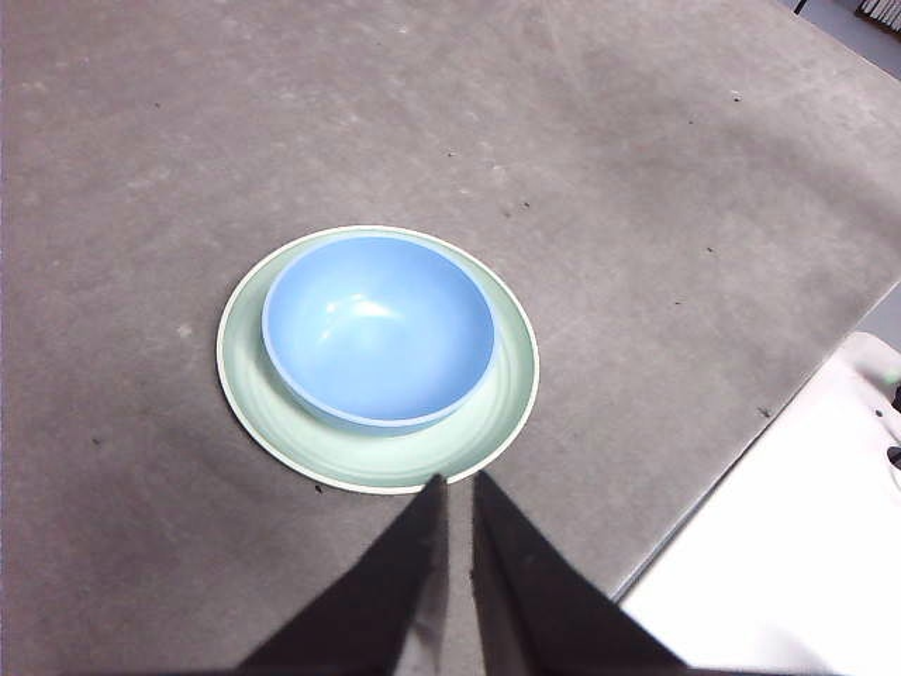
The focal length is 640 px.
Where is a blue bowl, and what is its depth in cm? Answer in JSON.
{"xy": [380, 330], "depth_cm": 43.7}
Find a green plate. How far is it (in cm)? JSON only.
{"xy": [342, 458], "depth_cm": 37.8}
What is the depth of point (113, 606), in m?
0.311
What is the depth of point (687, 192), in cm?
59.6
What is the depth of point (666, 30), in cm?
76.8
